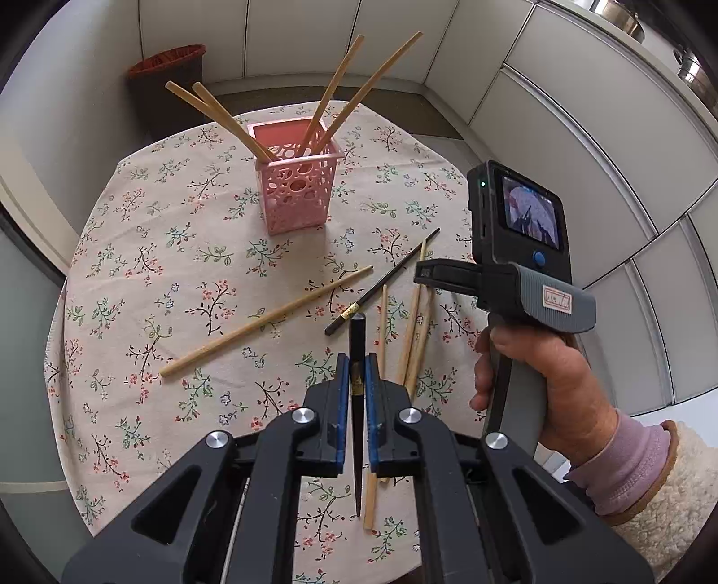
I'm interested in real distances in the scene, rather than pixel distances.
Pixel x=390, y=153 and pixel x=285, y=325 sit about 30.9cm from each other.
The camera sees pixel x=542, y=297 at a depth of 11.9cm.
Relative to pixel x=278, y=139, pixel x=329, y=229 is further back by 6.1cm.
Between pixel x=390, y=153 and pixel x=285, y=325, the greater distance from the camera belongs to pixel x=390, y=153.
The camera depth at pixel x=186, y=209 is 27.7cm.
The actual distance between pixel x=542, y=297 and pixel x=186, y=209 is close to 35.7cm.
